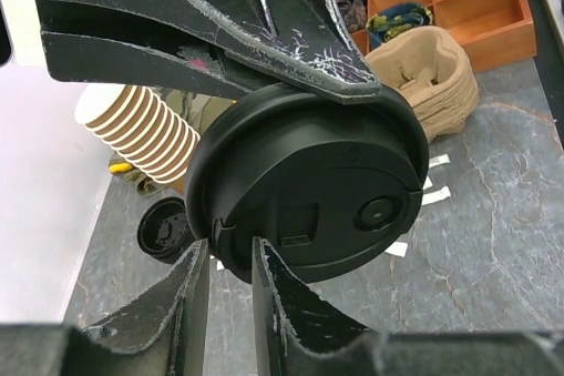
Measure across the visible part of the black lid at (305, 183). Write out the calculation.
True size: about 7.8 cm
Edge pixels: (185, 183), (422, 183)
Size in pixels = 422 - 185 = 237 px
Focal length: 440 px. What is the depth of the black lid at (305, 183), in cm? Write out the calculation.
Depth = focal length * true size / size in pixels = 440 * 7.8 / 237 = 14.5 cm
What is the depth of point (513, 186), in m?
0.41
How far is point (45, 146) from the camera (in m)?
0.77
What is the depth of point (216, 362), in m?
0.50
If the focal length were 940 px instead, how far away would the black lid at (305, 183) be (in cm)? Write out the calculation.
Depth = focal length * true size / size in pixels = 940 * 7.8 / 237 = 30.9 cm
